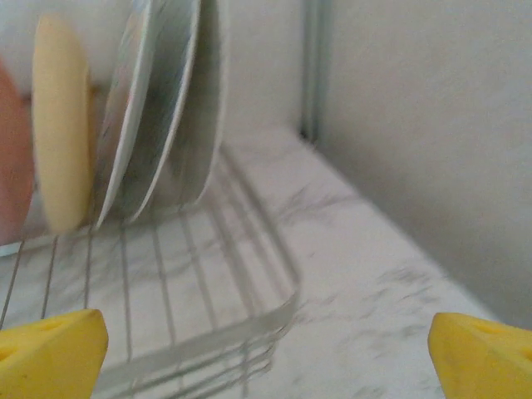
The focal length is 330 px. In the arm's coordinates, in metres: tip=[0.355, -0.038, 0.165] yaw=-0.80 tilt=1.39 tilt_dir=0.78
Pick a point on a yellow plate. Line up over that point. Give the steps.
Yellow plate: pixel (58, 125)
Spot straight below the gripper: below the image
Error right in the image ≈ -0.154 m
Error up in the image ≈ 0.167 m
Image right, in the arm's axes = (cos(yaw), sin(yaw)) = (cos(-0.80), sin(-0.80)) = (0.697, -0.717)
Image up, in the arm's axes = (-sin(yaw), cos(yaw)) = (0.717, 0.697)
Move = error right × image right + error up × image up = -0.154 × (0.697, -0.717) + 0.167 × (0.717, 0.697) = (0.012, 0.227) m
Goal = tip + move = (0.355, -0.038) + (0.012, 0.227) = (0.367, 0.189) m
Length of the move = √(0.012² + 0.227²) = 0.227 m
Already lined up (within 0.02 m)? 0.227 ≥ 0.02, so no
